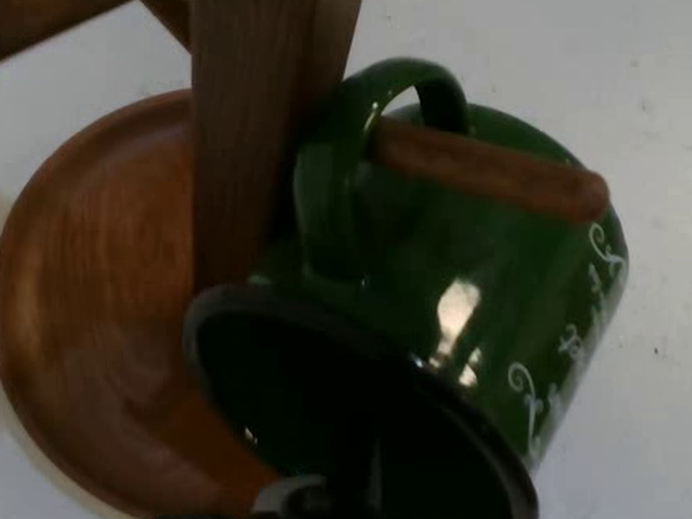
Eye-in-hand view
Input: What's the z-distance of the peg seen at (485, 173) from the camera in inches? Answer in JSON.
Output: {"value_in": 6.6}
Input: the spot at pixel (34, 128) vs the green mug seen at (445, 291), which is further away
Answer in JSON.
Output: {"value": "spot at pixel (34, 128)"}
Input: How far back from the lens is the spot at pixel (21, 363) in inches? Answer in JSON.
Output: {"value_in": 11.7}
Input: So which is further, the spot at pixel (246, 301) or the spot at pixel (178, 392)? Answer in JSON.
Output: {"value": "spot at pixel (178, 392)"}
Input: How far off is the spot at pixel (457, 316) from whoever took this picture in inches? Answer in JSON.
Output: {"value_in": 7.5}
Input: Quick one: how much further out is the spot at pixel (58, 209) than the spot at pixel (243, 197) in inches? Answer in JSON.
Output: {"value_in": 4.4}
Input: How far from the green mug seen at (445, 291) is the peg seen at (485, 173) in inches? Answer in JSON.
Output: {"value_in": 1.3}
